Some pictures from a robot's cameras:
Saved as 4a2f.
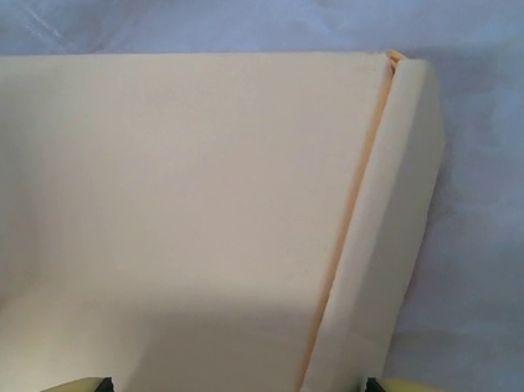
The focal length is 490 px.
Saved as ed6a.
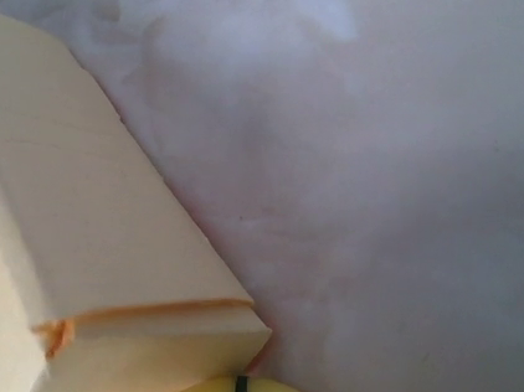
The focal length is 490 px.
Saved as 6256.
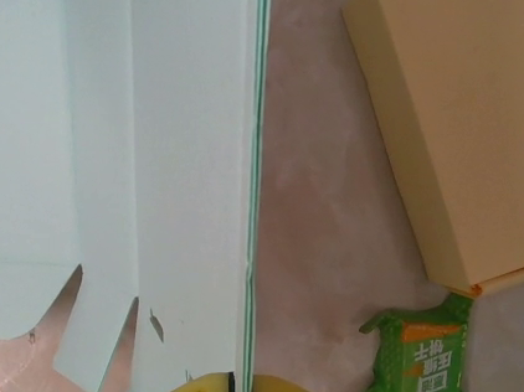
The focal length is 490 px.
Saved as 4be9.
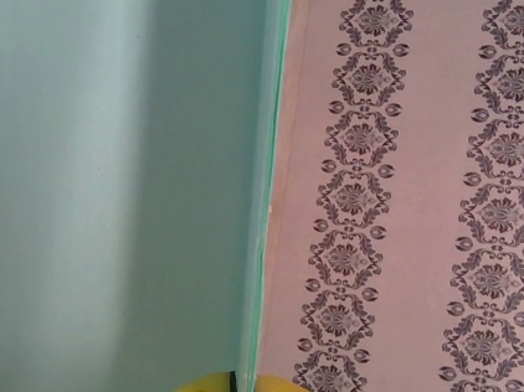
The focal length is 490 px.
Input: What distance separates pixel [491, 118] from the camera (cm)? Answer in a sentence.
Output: I'd say 45.9 cm.
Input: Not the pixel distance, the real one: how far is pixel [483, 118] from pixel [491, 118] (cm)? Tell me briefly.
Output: approx 0.6 cm
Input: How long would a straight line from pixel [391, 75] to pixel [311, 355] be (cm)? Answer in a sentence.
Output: I'd say 28.6 cm.
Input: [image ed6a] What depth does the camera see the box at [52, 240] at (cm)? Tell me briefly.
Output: Somewhere near 7.4 cm.
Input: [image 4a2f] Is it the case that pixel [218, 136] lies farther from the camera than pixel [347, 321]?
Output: yes
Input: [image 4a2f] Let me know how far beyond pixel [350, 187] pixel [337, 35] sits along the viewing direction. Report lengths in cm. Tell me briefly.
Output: Estimated 6.1 cm.
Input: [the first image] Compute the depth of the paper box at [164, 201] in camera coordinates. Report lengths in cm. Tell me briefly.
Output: Roughly 11.1 cm.
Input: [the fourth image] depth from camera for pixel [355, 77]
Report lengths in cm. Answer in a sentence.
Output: The depth is 49.6 cm.
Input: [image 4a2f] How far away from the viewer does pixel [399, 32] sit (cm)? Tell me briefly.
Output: Close to 14.8 cm.
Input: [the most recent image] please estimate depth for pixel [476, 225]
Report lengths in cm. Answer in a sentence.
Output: Pixel [476, 225] sits about 45.2 cm away.
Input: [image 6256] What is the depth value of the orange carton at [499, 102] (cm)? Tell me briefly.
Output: Estimated at 21.7 cm.
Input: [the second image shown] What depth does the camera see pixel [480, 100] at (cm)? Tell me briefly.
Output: 7.3 cm or so.
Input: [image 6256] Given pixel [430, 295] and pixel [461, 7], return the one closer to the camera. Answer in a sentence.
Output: Pretty sure it's pixel [461, 7].
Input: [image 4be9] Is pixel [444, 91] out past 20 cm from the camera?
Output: yes
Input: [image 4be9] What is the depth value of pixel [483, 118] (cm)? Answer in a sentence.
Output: It's roughly 46.1 cm from the lens.
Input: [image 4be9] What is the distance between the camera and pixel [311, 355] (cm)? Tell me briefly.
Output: Roughly 47.8 cm from the viewpoint.
